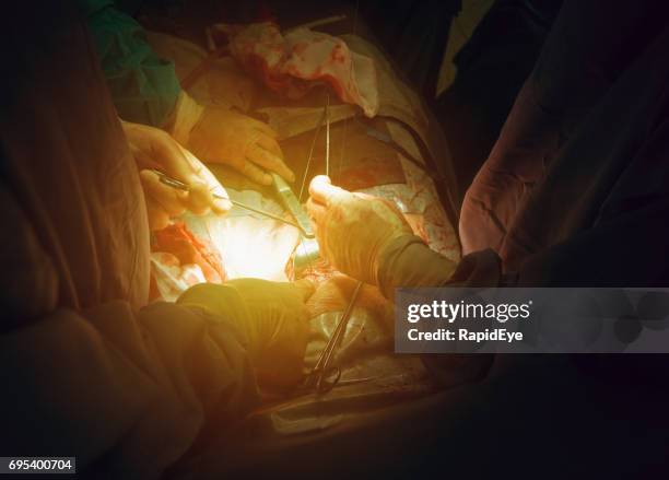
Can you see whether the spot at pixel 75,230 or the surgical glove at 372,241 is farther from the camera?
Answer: the surgical glove at 372,241
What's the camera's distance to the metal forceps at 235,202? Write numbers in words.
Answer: fifty-four centimetres
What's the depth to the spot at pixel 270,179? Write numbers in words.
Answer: sixty-four centimetres
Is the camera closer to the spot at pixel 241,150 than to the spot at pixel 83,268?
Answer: nope
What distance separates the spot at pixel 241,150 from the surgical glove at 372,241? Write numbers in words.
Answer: twenty-three centimetres
